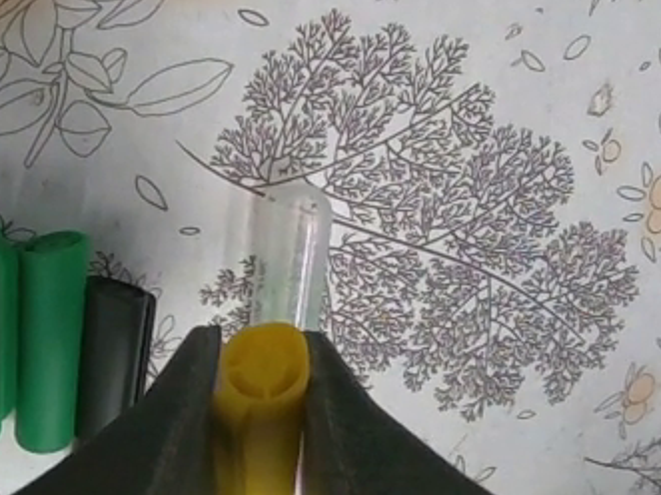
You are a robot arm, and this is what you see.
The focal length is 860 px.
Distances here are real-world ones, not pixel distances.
| Euclidean the spot at [656, 376]–the spot at [60, 410] | 170 mm. |
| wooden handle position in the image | Not in frame. |
| camera-to-spot at [268, 128] distance | 165 mm. |
| range to the yellow pen cap at [260, 434] | 113 mm. |
